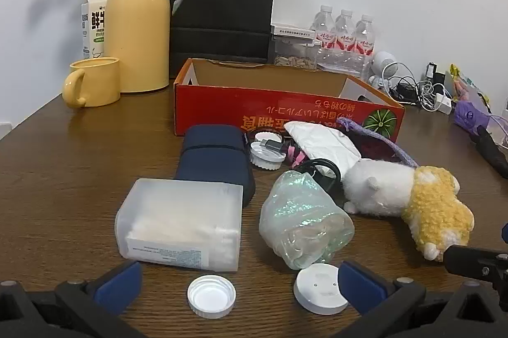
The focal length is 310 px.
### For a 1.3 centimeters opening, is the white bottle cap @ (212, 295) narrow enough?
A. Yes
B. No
B. No

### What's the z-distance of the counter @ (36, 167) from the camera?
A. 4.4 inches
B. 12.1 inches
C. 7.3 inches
B. 12.1 inches

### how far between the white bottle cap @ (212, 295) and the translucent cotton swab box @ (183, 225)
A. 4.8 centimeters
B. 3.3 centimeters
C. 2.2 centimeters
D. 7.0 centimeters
A. 4.8 centimeters

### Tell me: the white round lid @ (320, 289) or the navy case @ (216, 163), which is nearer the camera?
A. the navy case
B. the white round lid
B. the white round lid

